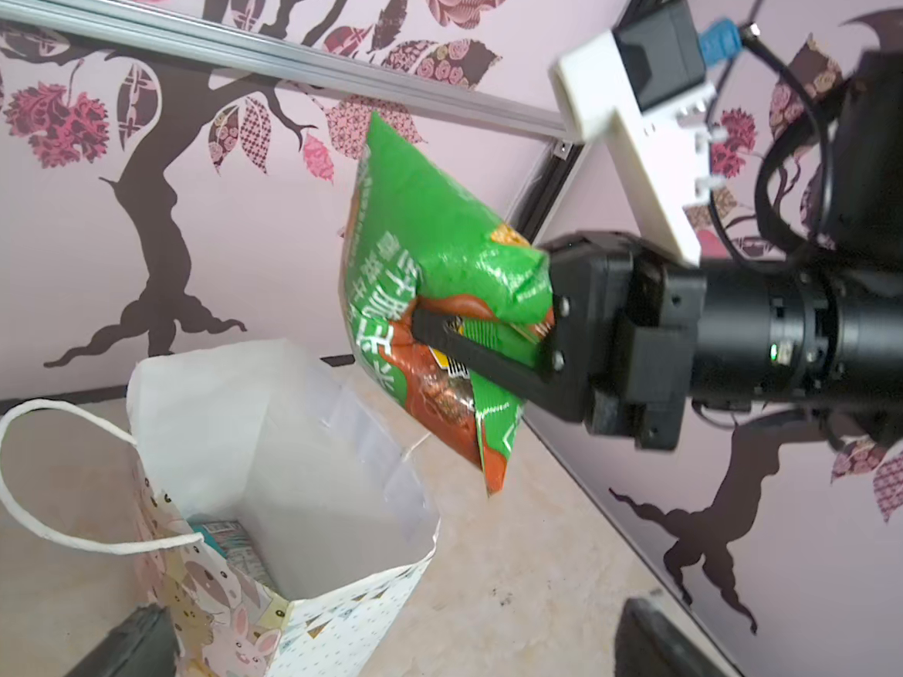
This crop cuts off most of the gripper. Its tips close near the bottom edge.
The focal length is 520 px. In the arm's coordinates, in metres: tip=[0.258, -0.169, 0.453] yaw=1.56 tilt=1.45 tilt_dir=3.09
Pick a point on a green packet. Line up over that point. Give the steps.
Green packet: at (429, 246)
Going straight down, the gripper lands: below the picture
Gap right in the picture ≈ 0.014 m
Gap up in the picture ≈ 0.133 m
Picture right, in the arm's axes = (cos(yaw), sin(yaw)) = (cos(1.56), sin(1.56)) = (0.011, 1.000)
Picture up, in the arm's axes = (-sin(yaw), cos(yaw)) = (-1.000, 0.011)
Move = gap right · picture right + gap up · picture up = 0.014 · (0.011, 1.000) + 0.133 · (-1.000, 0.011) = (-0.133, 0.015) m
Target = tip + move = (0.258, -0.169) + (-0.133, 0.015) = (0.125, -0.154) m
Length of the move = √((-0.133)² + 0.015²) = 0.134 m
Lined up before the move (within 0.02 m)? 0.134 ≥ 0.02, so no
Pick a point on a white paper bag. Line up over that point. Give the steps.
White paper bag: at (265, 448)
Going straight down, the gripper lands: below the picture
Gap right in the picture ≈ -0.022 m
Gap up in the picture ≈ 0.319 m
Picture right, in the arm's axes = (cos(yaw), sin(yaw)) = (cos(1.56), sin(1.56)) = (0.011, 1.000)
Picture up, in the arm's axes = (-sin(yaw), cos(yaw)) = (-1.000, 0.011)
Move = gap right · picture right + gap up · picture up = -0.022 · (0.011, 1.000) + 0.319 · (-1.000, 0.011) = (-0.319, -0.018) m
Target = tip + move = (0.258, -0.169) + (-0.319, -0.018) = (-0.061, -0.187) m
Length of the move = √((-0.319)² + (-0.018)²) = 0.320 m
Lined up before the move (within 0.02 m)? 0.320 ≥ 0.02, so no
